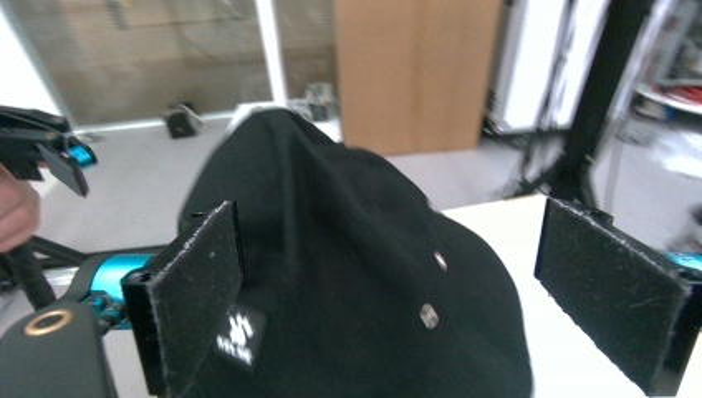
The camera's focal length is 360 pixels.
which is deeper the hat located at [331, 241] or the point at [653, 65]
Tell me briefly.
The point at [653, 65], I'd say.
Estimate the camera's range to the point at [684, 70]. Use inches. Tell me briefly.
90.4 inches from the camera.
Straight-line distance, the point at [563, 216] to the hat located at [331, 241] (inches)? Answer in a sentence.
My estimate is 5.0 inches.
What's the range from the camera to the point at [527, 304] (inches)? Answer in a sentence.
I'd estimate 16.7 inches.
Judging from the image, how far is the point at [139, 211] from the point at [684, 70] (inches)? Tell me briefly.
Just about 130.4 inches.
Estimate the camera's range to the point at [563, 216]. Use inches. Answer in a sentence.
I'd say 3.4 inches.
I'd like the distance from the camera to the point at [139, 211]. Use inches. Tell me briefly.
About 66.6 inches from the camera.
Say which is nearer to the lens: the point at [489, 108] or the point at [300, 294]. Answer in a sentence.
The point at [300, 294] is the nearer one.
